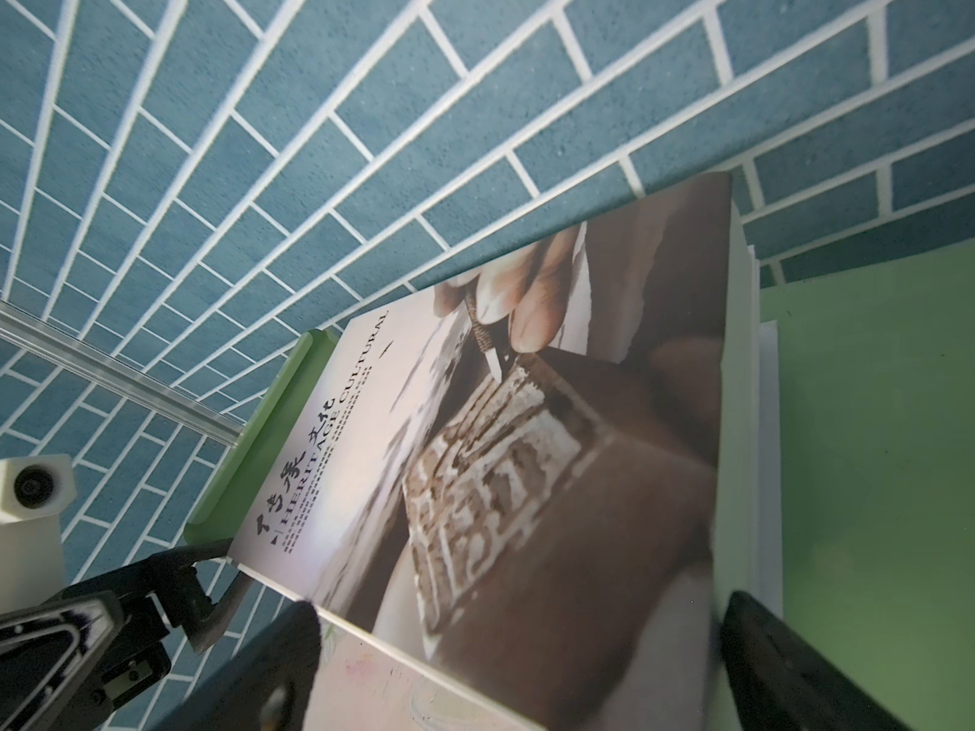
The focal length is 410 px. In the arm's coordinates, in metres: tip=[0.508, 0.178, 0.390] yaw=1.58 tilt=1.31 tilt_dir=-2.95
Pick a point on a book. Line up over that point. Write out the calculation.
Book: at (484, 508)
Spot straight below the gripper: (540, 634)
Offset right in the picture ~ -0.017 m
Offset up in the picture ~ 0.037 m
Picture right, in the arm's axes = (cos(yaw), sin(yaw)) = (cos(1.58), sin(1.58)) = (-0.009, 1.000)
Picture up, in the arm's axes = (-sin(yaw), cos(yaw)) = (-1.000, -0.009)
Move = offset right * picture right + offset up * picture up = -0.017 * (-0.009, 1.000) + 0.037 * (-1.000, -0.009) = (-0.037, -0.017) m
New position = tip + move = (0.508, 0.178) + (-0.037, -0.017) = (0.471, 0.161) m
Distance to move = sqrt((-0.037)**2 + (-0.017)**2) = 0.041 m
Lined up before the move (within 0.02 m)? 0.041 >= 0.02, so no
